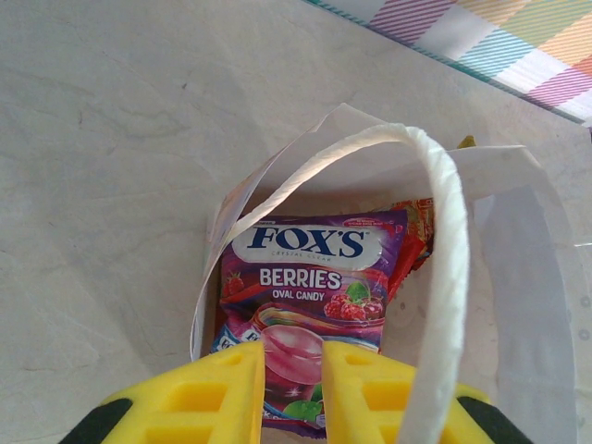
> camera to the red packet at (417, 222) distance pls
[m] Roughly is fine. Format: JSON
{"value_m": 0.25}
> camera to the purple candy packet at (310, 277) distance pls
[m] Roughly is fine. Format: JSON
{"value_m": 0.22}
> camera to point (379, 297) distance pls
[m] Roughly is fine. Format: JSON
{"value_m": 0.22}
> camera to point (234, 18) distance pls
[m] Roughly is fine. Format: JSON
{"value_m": 0.45}
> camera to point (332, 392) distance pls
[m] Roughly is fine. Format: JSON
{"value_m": 0.07}
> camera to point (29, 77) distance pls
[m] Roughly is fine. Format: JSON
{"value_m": 0.35}
